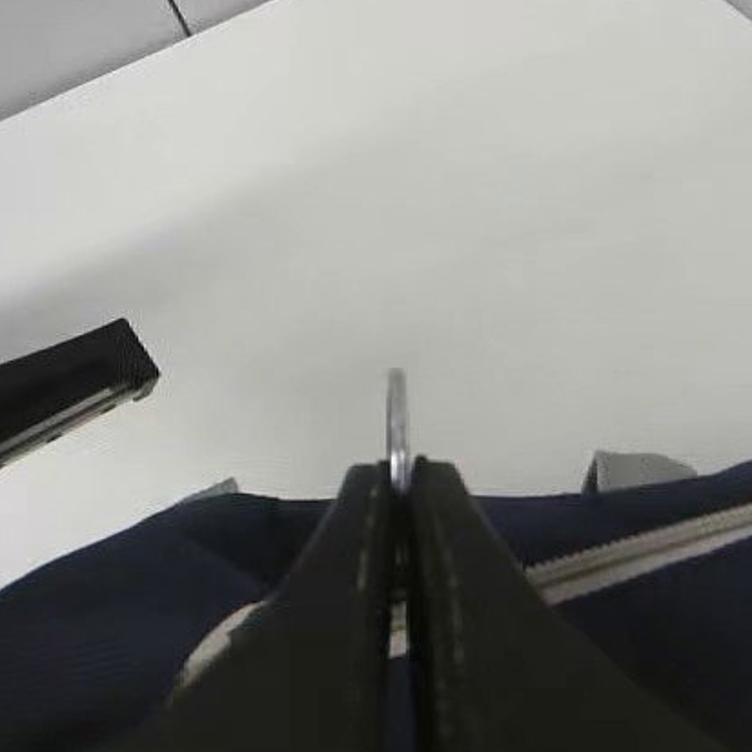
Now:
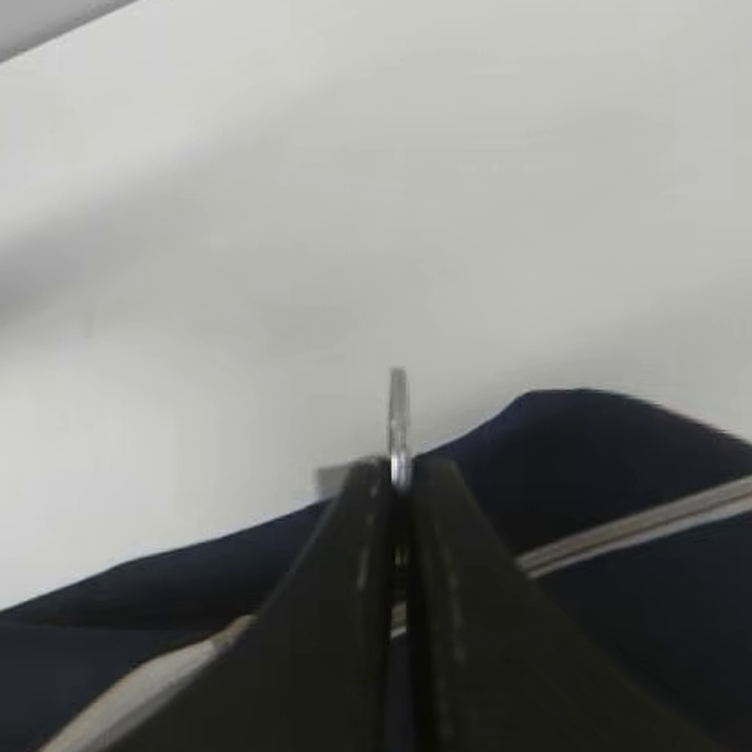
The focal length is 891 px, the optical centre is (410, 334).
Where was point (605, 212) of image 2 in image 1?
[637, 246]
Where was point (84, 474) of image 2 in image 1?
[128, 501]
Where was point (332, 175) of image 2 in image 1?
[366, 211]
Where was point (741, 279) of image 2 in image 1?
out of view
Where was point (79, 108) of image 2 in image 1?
[113, 146]
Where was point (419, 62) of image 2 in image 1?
[448, 104]
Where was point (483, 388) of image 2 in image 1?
[524, 416]
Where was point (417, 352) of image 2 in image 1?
[457, 381]
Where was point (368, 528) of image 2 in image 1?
on the gripper
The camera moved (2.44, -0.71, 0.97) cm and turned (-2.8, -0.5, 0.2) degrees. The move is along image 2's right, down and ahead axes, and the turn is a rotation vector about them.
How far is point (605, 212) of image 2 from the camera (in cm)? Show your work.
Match in image 1: (637, 246)
Lens distortion: small
Without the rotation = (637, 246) rotated by (2.8, 0.5, -0.2) degrees = (646, 201)
Shift in x = 646 - 605 = 41 px
Pixels from centre = 646 - 410 = 236 px
Depth = (focal length · move right - pixels from centre · move ahead) / shift = (891 · 2.44 - 236 · 0.97) / 41 = (2174.04 - 228.92) / 41 = 1945.12 / 41 = 47.4 cm
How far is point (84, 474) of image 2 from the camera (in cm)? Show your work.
Match in image 1: (128, 501)
Lens distortion: small
Without the rotation = (128, 501) rotated by (2.8, 0.5, -0.2) degrees = (139, 457)
Shift in x = 139 - 84 = 55 px
Pixels from centre = 139 - 410 = -271 px
Depth = (focal length · move right - pixels from centre · move ahead) / shift = (891 · 2.44 - (-271) · 0.97) / 55 = (2174.04 - (-262.87)) / 55 = 2436.91 / 55 = 44.3 cm
